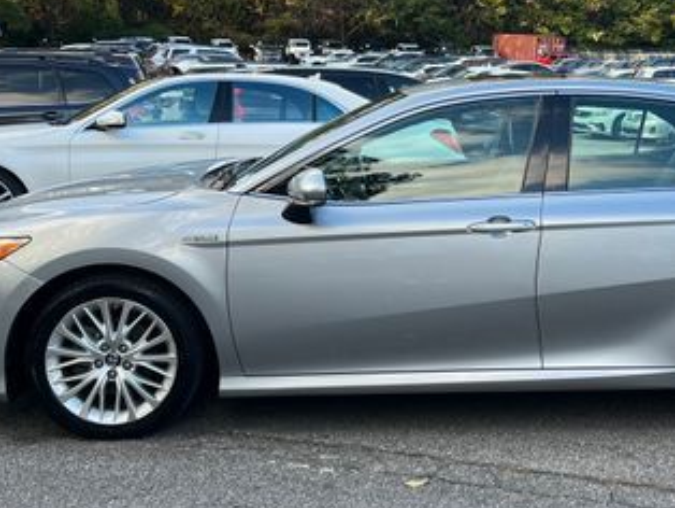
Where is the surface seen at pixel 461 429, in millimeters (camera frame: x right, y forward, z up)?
(558, 4612, -781)

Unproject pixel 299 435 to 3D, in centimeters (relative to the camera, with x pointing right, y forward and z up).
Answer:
(-15, 461, -79)

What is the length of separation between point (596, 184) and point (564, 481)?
4.09 feet

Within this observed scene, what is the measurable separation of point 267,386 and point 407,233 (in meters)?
0.90

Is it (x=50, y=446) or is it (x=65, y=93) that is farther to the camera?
(x=65, y=93)

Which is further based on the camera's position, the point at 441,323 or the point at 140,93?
the point at 140,93

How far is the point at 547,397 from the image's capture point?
4.96m

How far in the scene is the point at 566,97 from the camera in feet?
14.5

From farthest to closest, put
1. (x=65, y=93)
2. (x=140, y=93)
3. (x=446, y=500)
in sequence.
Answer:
(x=65, y=93) > (x=140, y=93) > (x=446, y=500)

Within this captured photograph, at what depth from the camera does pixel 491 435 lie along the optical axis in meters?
4.53

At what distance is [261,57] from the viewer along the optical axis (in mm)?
53266

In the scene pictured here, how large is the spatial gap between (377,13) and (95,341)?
62.1 metres

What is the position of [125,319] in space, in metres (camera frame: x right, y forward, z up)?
(-0.89, 4.55, -0.27)

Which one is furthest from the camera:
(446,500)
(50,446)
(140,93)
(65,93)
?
(65,93)

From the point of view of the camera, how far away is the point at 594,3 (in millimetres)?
65059

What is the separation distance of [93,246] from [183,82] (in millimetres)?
5170

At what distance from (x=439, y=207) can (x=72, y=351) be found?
170cm

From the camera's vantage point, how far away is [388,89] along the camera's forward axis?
11.8 meters

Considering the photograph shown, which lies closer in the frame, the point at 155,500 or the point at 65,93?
the point at 155,500

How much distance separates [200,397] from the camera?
198 inches

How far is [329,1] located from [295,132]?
2238 inches

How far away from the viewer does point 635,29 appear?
217ft

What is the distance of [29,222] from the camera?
15.1 feet
